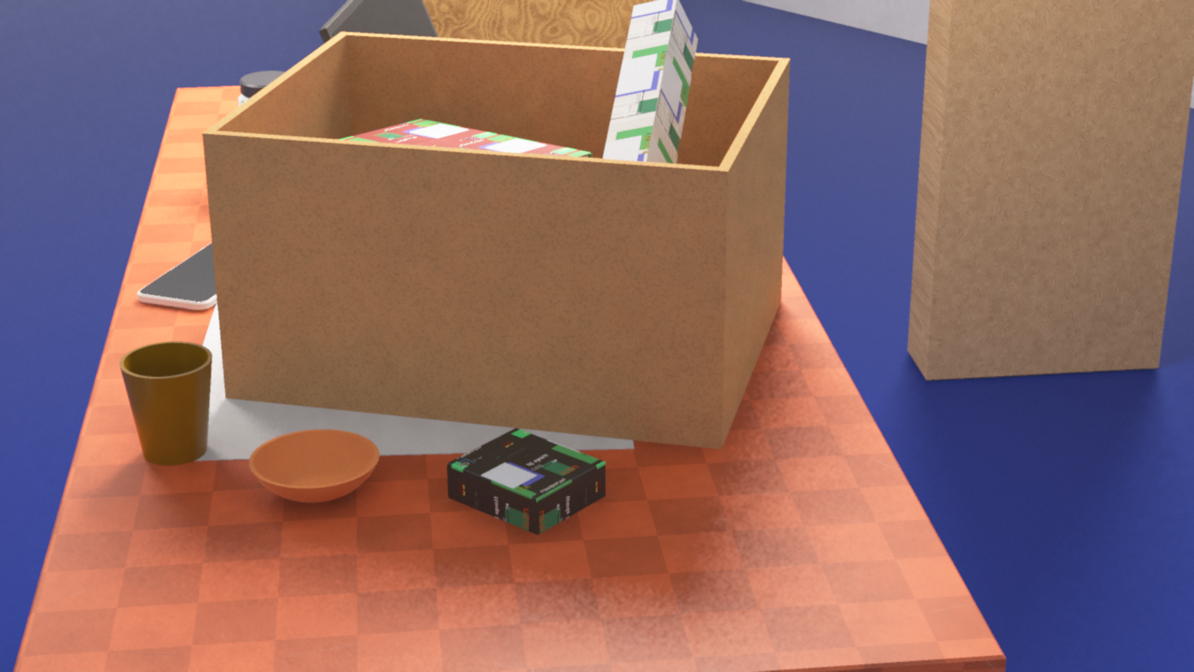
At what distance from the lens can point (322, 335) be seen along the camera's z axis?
153.0 centimetres

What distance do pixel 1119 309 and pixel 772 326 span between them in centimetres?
181.8

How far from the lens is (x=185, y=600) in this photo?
1.293m

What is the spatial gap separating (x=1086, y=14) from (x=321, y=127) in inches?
70.74

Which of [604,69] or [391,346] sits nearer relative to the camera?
[391,346]

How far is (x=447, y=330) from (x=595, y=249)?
5.46 inches

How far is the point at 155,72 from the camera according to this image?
16.861 ft

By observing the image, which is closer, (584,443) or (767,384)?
(584,443)

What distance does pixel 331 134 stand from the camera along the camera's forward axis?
5.674 ft

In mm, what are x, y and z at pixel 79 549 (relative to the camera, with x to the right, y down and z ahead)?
(-354, 146, 1355)

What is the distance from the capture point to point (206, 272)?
179.9 cm

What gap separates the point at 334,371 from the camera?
1540 mm

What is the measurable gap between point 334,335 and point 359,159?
0.483 ft

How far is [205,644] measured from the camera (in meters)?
1.244

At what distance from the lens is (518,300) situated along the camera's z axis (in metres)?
1.478

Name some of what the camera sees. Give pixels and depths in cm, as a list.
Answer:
- bowl (314, 464): 145.8 cm
- box (526, 480): 138.2 cm

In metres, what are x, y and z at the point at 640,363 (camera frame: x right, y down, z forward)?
(0.032, 0.021, 1.475)

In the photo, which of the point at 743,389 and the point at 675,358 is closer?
the point at 675,358
